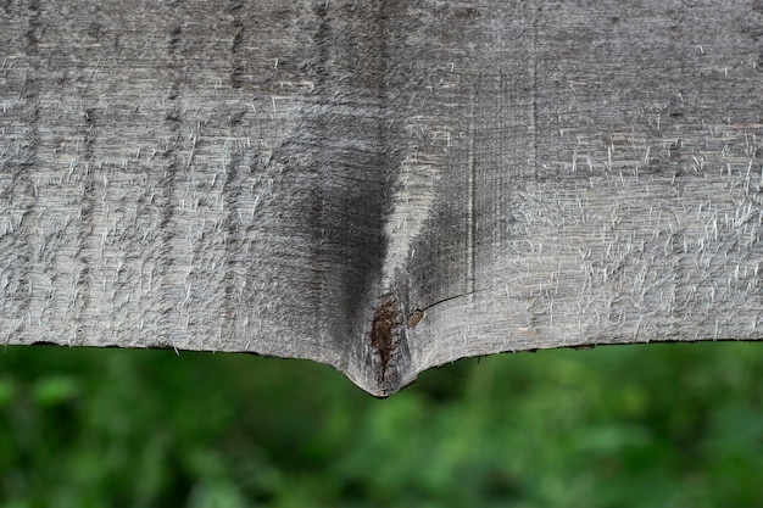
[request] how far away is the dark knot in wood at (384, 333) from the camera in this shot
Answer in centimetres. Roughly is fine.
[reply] 43 centimetres
